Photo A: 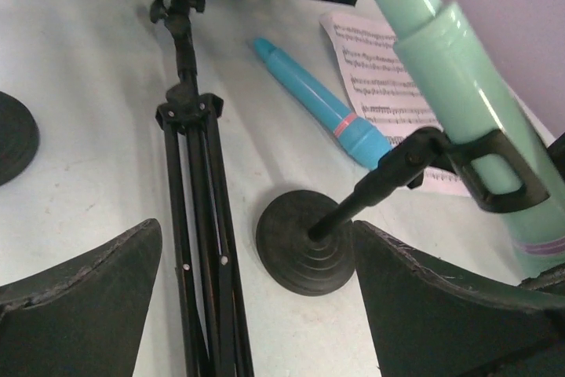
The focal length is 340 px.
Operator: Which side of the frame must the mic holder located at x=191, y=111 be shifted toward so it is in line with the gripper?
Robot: right
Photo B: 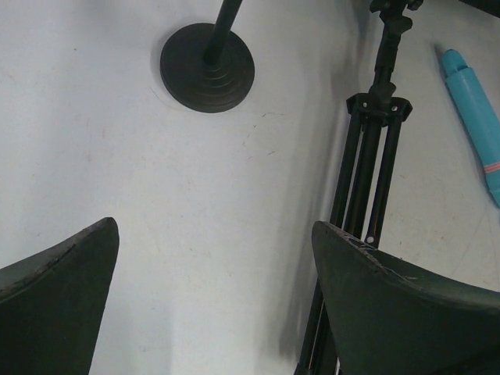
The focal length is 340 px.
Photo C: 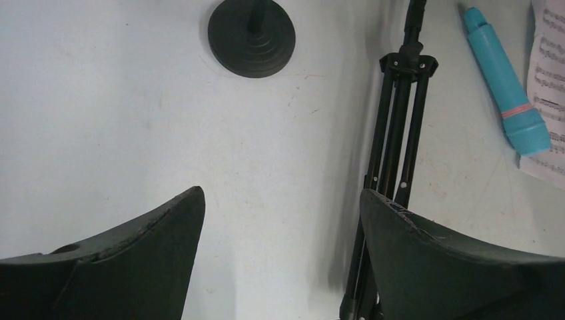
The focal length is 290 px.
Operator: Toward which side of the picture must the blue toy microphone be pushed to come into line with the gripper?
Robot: left
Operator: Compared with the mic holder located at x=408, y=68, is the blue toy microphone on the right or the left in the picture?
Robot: right
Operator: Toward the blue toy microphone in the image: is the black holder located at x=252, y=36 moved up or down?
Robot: down
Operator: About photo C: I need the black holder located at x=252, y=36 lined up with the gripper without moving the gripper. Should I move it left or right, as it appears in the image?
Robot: right
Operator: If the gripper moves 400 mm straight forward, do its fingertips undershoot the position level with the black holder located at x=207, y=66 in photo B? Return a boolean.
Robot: false
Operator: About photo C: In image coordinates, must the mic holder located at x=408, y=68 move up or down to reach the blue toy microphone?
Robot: down
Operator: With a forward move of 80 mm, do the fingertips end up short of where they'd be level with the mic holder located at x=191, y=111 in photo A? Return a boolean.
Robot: true
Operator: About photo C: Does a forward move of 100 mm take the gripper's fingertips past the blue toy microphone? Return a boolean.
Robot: false
